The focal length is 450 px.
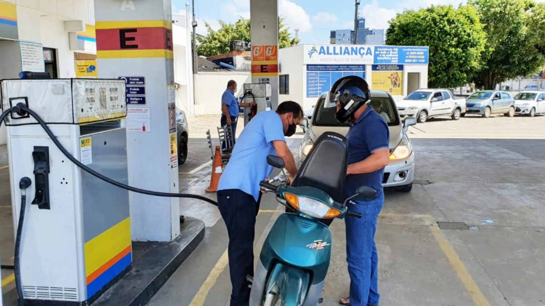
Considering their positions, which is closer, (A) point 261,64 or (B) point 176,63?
(A) point 261,64

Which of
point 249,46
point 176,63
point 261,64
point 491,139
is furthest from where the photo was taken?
point 249,46

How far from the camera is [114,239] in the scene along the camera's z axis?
3.73 meters

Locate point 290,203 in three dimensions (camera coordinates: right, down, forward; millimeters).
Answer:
(114, 323, 2879)

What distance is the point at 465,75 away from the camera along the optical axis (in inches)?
1228

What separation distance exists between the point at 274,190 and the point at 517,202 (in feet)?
18.3

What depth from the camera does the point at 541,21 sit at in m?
31.5

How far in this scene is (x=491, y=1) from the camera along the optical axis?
3278 cm

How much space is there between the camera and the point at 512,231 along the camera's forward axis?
5.74m

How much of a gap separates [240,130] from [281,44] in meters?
30.6

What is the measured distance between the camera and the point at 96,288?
3.53m

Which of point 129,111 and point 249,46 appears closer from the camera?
point 129,111

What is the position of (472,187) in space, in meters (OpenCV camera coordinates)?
(3.60, 0.63, 8.14)

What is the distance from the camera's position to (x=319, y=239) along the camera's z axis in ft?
9.41

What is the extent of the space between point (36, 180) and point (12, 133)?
1.23ft

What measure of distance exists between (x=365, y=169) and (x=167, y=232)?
249cm

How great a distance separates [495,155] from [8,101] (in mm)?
11498

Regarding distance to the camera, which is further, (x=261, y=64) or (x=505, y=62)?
(x=505, y=62)

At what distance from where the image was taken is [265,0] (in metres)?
11.5

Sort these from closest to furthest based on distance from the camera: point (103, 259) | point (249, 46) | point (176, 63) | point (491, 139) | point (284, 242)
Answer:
1. point (284, 242)
2. point (103, 259)
3. point (491, 139)
4. point (176, 63)
5. point (249, 46)

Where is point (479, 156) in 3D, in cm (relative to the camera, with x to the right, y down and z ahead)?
(530, 10, 1154)

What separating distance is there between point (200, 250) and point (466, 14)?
101ft

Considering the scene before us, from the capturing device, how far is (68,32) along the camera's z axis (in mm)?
15055
